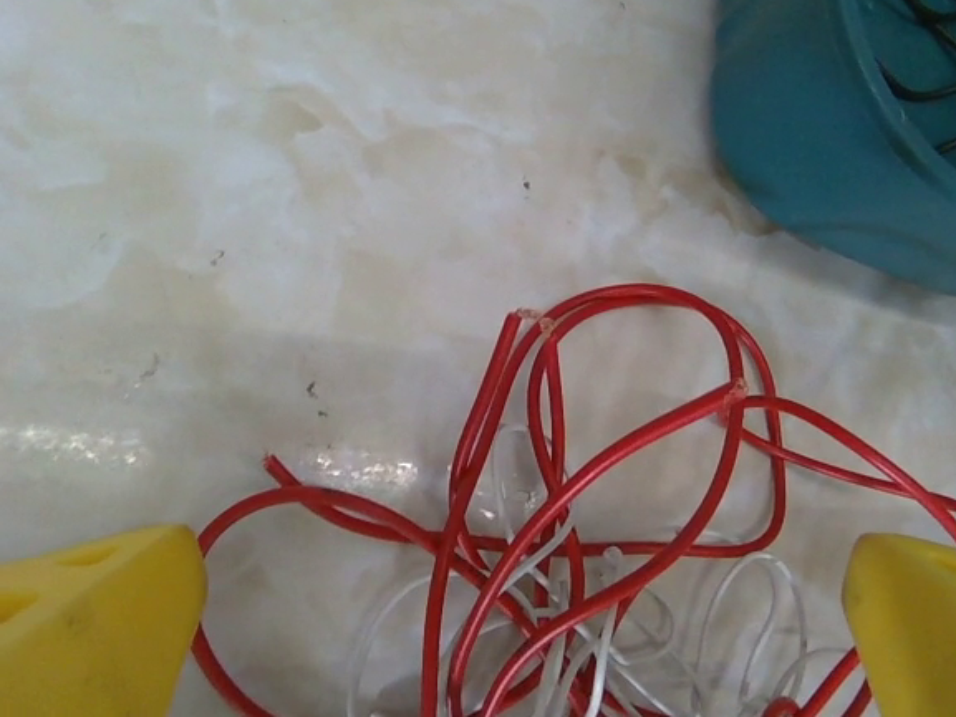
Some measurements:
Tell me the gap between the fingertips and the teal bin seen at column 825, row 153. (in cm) Around 13.2 cm.
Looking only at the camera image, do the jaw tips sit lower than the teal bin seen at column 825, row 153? Yes.
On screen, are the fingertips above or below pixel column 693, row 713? Above.
